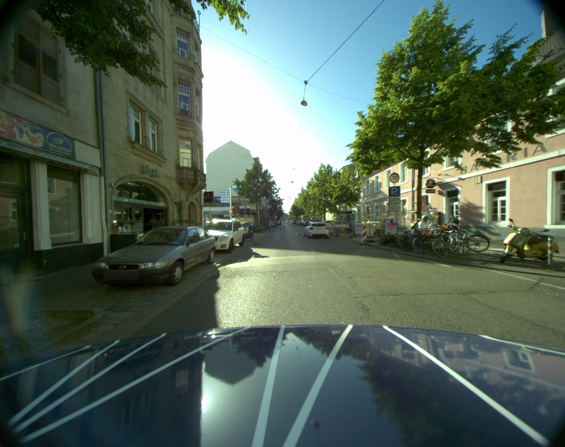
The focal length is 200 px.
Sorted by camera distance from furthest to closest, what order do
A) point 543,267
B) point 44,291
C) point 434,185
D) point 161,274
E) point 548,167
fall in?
point 434,185 → point 548,167 → point 543,267 → point 44,291 → point 161,274

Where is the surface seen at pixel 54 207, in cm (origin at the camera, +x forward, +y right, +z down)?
(697, -804, -65)

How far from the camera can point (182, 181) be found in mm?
13144

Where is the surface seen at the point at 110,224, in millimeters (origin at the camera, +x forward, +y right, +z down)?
(7925, -6932, -60)

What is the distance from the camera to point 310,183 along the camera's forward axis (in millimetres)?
51145

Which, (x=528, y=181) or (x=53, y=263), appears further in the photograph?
(x=528, y=181)

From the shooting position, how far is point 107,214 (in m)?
7.76

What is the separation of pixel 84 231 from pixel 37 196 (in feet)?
5.56

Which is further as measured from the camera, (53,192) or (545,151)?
(545,151)

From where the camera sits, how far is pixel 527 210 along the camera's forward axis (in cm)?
1015

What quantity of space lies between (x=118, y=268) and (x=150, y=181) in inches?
312

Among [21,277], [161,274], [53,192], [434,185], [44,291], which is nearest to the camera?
[161,274]

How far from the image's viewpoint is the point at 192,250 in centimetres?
576

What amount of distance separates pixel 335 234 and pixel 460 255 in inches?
500

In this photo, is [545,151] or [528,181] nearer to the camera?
[545,151]

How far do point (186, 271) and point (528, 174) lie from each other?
641 inches

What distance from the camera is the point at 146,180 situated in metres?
10.2

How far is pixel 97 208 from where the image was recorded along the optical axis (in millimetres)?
7388

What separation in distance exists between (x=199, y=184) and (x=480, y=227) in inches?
737

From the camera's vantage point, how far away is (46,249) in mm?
5799

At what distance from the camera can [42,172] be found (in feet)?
18.9

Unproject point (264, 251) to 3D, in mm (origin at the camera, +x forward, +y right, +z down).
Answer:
(11075, -1082, 1445)

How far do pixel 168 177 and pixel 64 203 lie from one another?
5642mm
